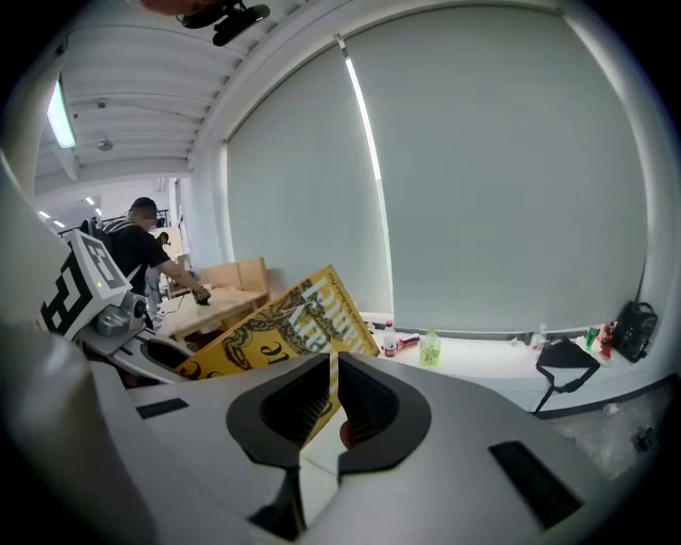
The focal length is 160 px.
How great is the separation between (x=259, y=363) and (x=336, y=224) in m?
0.925

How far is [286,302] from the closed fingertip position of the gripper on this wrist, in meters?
0.099

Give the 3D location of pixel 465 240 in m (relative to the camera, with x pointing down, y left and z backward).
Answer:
(-0.147, -0.564, -0.603)

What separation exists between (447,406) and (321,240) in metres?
1.063

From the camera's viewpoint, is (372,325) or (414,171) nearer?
(414,171)

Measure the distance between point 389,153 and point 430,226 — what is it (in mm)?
410

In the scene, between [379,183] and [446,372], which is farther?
[379,183]

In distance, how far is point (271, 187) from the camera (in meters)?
1.163

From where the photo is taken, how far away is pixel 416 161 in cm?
62.3

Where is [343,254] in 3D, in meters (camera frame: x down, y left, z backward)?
(-0.115, -0.029, -1.017)

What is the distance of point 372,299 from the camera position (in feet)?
3.328

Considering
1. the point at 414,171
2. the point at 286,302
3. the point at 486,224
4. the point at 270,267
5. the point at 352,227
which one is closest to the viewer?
the point at 286,302

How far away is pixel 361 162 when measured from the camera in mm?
799

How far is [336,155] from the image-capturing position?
33.55 inches

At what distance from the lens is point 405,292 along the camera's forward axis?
0.803m

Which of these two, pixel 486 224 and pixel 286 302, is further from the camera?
pixel 486 224

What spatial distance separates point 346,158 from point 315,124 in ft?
1.248

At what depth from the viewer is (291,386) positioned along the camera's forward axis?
2.49 inches

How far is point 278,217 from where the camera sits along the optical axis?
119.9 cm

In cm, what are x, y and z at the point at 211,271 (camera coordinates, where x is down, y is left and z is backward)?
(-1.5, 158.9, -171.4)

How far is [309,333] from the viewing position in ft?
0.643

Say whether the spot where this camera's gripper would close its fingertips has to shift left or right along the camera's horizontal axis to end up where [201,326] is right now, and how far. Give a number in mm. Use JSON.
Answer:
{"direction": "left", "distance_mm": 804}

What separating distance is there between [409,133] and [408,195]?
1.039 feet

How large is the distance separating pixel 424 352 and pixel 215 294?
1.660 m

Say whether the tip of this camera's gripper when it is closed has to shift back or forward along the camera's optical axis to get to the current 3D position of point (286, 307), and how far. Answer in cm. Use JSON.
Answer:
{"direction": "forward", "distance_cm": 7.9}

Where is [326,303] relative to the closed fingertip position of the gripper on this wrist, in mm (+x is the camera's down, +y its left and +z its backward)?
(-10, 11, -118)

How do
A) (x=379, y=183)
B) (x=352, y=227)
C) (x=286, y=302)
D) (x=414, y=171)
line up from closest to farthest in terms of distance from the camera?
(x=286, y=302) → (x=414, y=171) → (x=379, y=183) → (x=352, y=227)
